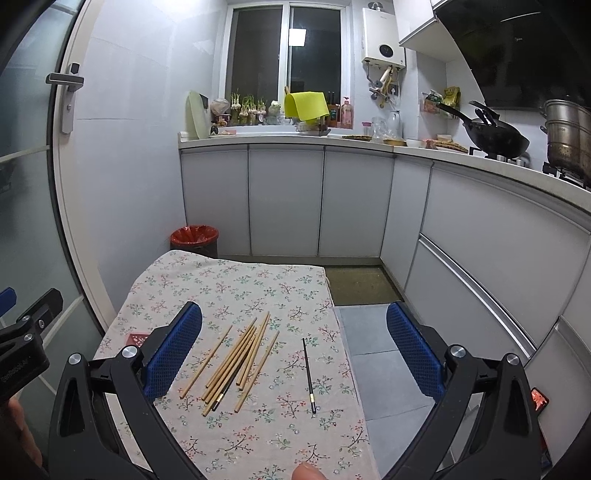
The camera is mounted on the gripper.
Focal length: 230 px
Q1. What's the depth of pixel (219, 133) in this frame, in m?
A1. Roughly 1.494 meters.

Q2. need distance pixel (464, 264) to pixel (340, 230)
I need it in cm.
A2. About 77.8 centimeters.

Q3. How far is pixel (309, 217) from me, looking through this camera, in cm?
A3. Approximately 126.6 centimeters.

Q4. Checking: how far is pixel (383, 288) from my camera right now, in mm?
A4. Around 1216 millimeters.

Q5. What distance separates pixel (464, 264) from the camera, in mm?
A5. 601 millimeters.

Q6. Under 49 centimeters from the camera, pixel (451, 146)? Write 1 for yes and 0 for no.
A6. 0

